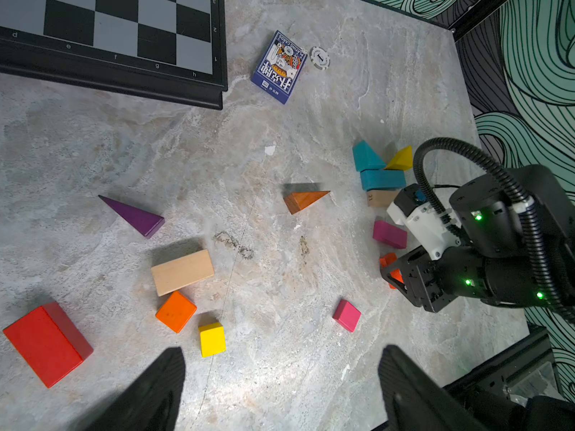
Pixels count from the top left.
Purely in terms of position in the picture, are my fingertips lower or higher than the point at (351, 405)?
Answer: Higher.
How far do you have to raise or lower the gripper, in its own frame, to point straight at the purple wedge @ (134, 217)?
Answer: Down 0.021 metres.
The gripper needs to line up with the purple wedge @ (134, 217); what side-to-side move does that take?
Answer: Left 0.148 metres.
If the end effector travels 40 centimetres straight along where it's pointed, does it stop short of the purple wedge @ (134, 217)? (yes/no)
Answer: No.
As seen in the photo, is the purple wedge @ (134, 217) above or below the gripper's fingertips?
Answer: Above.
